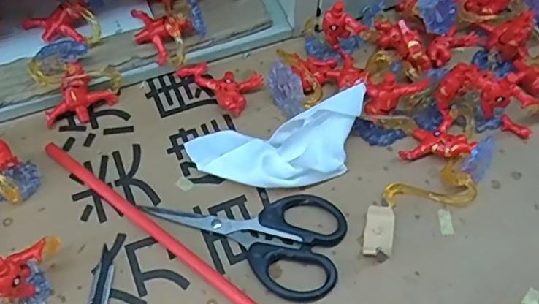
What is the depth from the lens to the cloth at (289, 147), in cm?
34.1
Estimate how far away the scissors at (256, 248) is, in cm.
31.8
